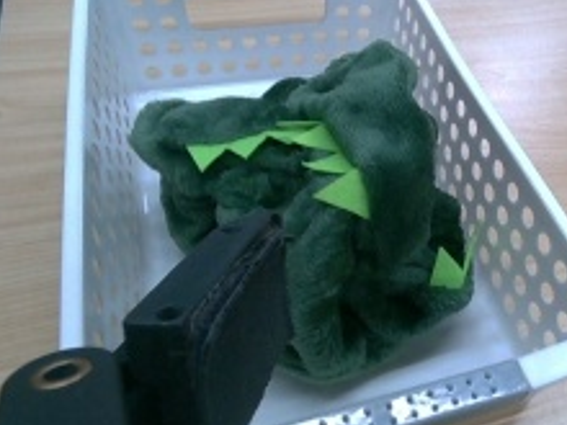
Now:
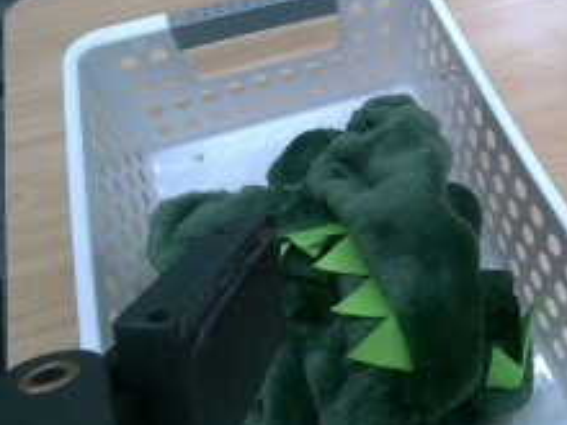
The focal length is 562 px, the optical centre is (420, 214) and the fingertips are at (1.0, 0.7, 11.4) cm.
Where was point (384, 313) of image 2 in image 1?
[348, 170]
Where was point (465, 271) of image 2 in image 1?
[421, 147]
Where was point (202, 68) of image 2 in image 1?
[197, 20]
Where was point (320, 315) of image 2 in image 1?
[287, 198]
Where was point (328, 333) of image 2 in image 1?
[295, 199]
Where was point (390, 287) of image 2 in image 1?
[356, 148]
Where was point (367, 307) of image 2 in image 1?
[333, 167]
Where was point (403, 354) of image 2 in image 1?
[362, 201]
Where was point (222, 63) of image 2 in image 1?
[216, 20]
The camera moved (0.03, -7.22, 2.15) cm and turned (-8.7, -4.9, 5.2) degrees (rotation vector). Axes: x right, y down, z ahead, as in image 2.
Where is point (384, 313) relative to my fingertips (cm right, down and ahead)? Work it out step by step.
Same point in image 1: (348, 170)
Lens distortion: small
Corrected for the turn = (348, 170) rotated by (8.7, 4.9, -5.2) degrees = (388, 88)
Shift in y = 88 - 313 = -225 px
Pixels from centre = 88 - 214 = -126 px
Depth = (focal length · move down - pixels from centre · move ahead) / shift = (562 · (-7.22) - (-126) · 2.15) / (-225) = (-4057.64 - (-270.9)) / (-225) = -3786.74 / (-225) = 16.8 cm
Right of the camera = (x - centre x) · depth / focal length = (384 - 420) · 16.8 / 562 = -1.1 cm
Down from the camera = (y - centre y) · depth / focal length = (313 - 214) · 16.8 / 562 = 3.0 cm
From the fingertips = (right, down, depth) - fingertips = (-1.1, 3.0, 16.8) - (1.0, 0.7, 11.4) = (-2.1, 2.3, 5.4) cm
Between the fingers? no
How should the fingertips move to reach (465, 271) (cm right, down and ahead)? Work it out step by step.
Same point in image 1: (421, 147)
Lens distortion: small
Corrected for the turn = (421, 147) rotated by (8.7, 4.9, -5.2) degrees = (460, 56)
Shift in y = 56 - 271 = -215 px
Pixels from centre = 56 - 214 = -158 px
Depth = (focal length · move down - pixels from centre · move ahead) / shift = (562 · (-7.22) - (-158) · 2.15) / (-215) = (-4057.64 - (-339.7)) / (-215) = -3717.94 / (-215) = 17.3 cm
Right of the camera = (x - centre x) · depth / focal length = (465 - 420) · 17.3 / 562 = 1.4 cm
Down from the camera = (y - centre y) · depth / focal length = (271 - 214) · 17.3 / 562 = 1.8 cm
From the fingertips = (right, down, depth) - fingertips = (1.4, 1.8, 17.3) - (1.0, 0.7, 11.4) = (0.4, 1.1, 5.9) cm
Between the fingers? no
